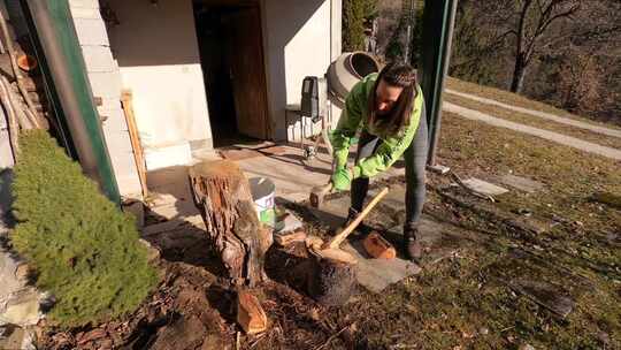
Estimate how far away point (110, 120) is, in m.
2.857
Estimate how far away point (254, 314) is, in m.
1.802
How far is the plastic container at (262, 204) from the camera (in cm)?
246.2
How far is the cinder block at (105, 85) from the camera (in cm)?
275.4
